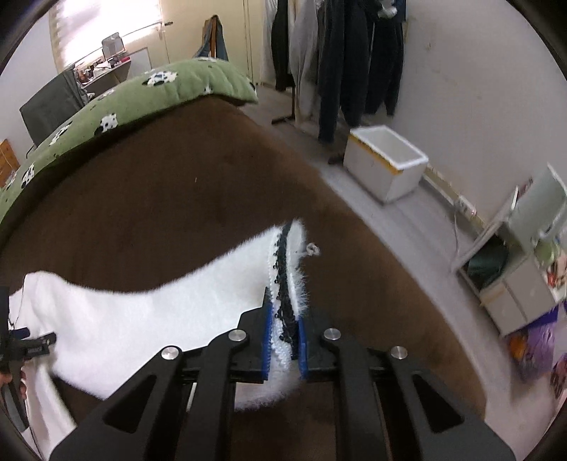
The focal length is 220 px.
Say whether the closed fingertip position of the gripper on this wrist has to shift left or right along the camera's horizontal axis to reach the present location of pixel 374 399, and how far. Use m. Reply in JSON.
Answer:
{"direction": "right", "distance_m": 0.026}

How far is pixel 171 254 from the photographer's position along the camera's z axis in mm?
243

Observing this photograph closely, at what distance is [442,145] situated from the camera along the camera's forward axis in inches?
28.56

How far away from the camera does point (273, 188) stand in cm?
29.4

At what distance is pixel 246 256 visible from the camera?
238mm

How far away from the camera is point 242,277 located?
0.734 feet

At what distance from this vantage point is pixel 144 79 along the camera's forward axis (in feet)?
1.410

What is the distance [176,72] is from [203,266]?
603 mm

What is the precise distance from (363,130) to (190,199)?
32.58 inches

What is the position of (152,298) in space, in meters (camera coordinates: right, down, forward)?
(-0.148, 0.071, 0.210)

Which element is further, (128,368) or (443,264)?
(443,264)

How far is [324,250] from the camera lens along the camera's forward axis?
9.42 inches

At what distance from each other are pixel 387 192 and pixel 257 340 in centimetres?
86.0

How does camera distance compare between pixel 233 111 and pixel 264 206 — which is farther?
pixel 233 111

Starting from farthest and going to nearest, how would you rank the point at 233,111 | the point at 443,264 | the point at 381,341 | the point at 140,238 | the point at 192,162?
the point at 443,264 → the point at 233,111 → the point at 192,162 → the point at 140,238 → the point at 381,341

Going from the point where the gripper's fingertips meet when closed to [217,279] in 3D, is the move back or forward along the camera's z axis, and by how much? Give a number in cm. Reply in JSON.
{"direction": "forward", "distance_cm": 9.4}

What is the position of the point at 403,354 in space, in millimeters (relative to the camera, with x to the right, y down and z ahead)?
(46, 45, 65)

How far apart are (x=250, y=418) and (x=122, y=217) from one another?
330mm

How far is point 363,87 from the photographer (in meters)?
0.654

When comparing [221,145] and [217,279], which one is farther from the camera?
[221,145]

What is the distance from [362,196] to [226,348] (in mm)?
919

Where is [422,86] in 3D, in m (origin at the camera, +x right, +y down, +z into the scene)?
(0.614, -0.658, 0.645)

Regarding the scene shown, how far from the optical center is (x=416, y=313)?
0.629ft

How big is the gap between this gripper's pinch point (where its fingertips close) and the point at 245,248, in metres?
0.125

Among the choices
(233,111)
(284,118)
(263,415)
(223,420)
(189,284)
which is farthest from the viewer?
(284,118)

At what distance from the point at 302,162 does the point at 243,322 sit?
292 mm

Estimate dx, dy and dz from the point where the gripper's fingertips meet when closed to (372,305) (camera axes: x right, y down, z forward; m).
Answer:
(0.090, 0.034, 0.073)
